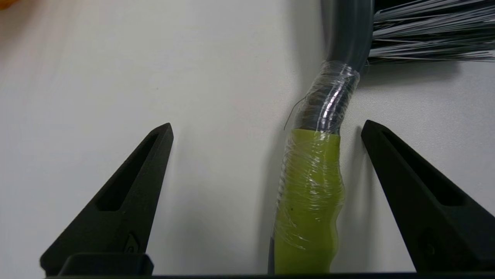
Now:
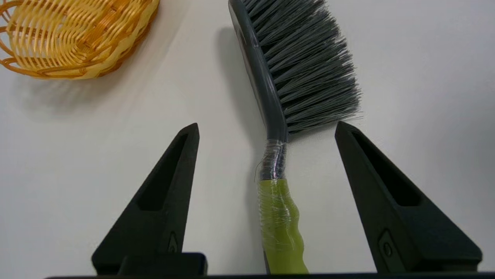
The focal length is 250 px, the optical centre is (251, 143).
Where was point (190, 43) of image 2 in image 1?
out of view
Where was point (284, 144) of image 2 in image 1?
moved
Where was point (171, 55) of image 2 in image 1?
out of view
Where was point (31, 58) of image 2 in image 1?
out of view
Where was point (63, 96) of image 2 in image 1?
out of view
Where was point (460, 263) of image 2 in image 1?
on the gripper
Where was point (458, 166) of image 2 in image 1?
out of view
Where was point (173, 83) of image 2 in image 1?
out of view
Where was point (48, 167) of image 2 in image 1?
out of view
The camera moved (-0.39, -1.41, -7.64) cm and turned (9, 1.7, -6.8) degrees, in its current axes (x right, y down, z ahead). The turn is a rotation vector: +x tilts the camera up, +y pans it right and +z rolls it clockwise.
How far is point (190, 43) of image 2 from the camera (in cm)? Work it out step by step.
In image 1: out of view, so can't triangulate
Depth ≈ 24.0 cm
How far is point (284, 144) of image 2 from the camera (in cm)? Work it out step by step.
In image 1: it moved, so can't triangulate
Depth ≈ 19.1 cm
